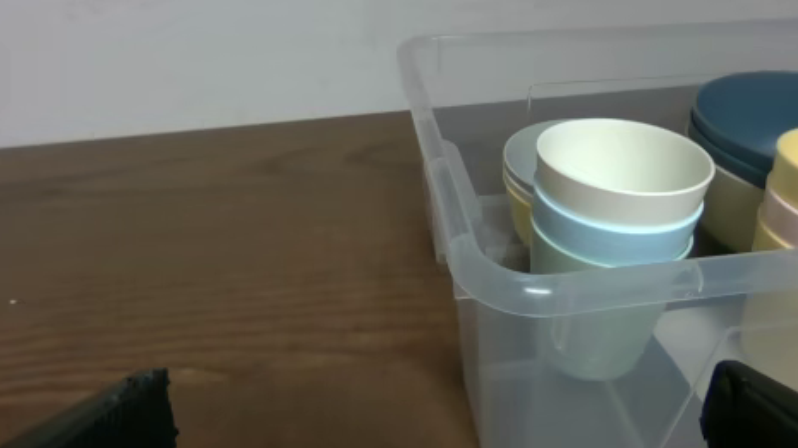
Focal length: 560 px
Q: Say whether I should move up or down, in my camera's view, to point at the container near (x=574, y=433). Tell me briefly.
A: Looks like down.
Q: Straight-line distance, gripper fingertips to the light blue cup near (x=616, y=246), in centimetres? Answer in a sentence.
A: It measures 15.9 centimeters.
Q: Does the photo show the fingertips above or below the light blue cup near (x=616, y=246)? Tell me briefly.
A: The fingertips appear below the light blue cup near (x=616, y=246) in the photo.
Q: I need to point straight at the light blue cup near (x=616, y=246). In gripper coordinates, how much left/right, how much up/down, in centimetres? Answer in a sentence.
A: It's 8.0 centimeters right and 4.9 centimeters down in the gripper's frame.
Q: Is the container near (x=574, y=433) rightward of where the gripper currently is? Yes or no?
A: yes
